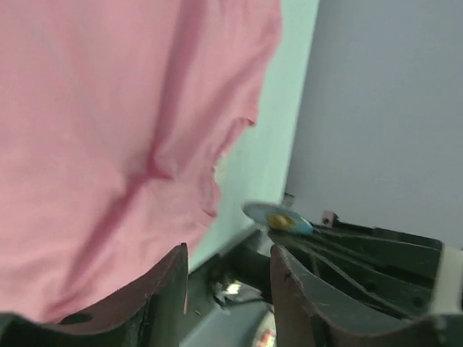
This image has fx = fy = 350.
<question>Measure the sideways offset of the garment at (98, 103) from the jaws. (in millimeters) No need to be exact.</question>
<answer>104 millimeters to the left</answer>
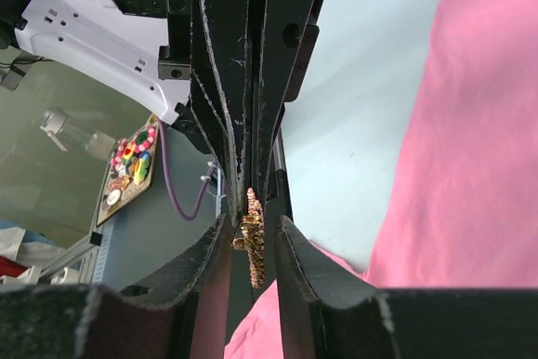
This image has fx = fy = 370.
<question>Measure the sideways offset of the cloth at (467, 219) from the jaws. (in millimeters) No need to be exact.</question>
<answer>183 millimeters to the right</answer>
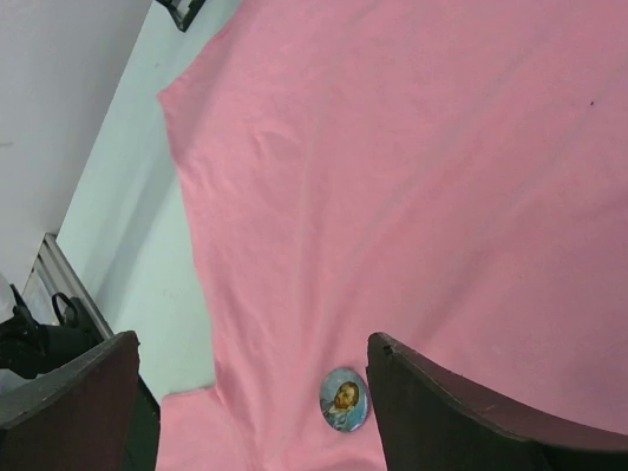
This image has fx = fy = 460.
<question>Measure the sideways offset of the cloth at (404, 170) from the jaws. (in millimeters) No need to be exact.</question>
<answer>106 millimeters to the right</answer>
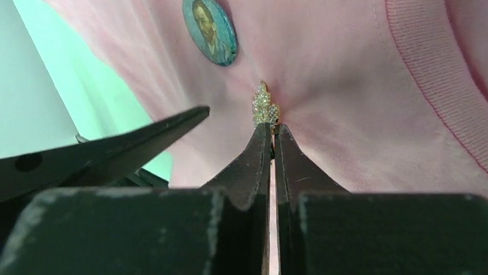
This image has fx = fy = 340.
<question>Measure the sideways offset of the round portrait badge from the jaws. (in millimeters) No need to be exact.</question>
<answer>34 millimeters to the left</answer>
